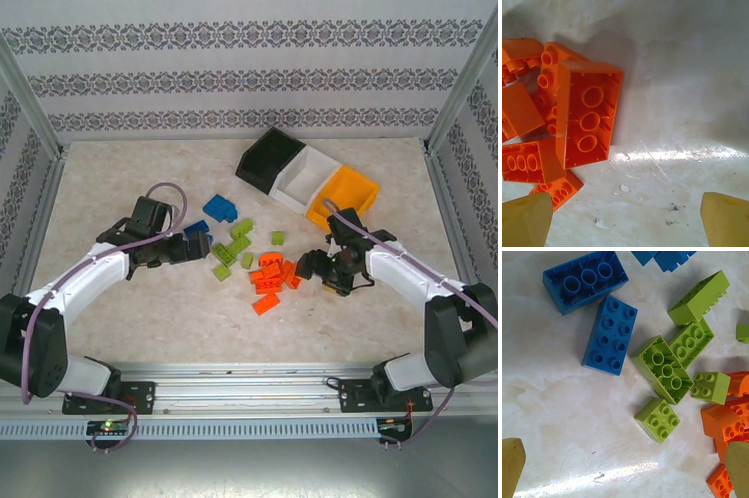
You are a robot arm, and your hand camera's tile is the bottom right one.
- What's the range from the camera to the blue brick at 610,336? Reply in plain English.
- The blue brick at 610,336 lies at roughly 6.9 inches from the camera.
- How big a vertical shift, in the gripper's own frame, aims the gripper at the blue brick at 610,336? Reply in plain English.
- Measured in the wrist cam image, the blue brick at 610,336's vertical distance from the end effector's aim line is 1.0 inches up.
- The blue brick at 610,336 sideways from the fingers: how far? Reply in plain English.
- The lateral offset of the blue brick at 610,336 from the gripper fingertips is 0.5 inches left.
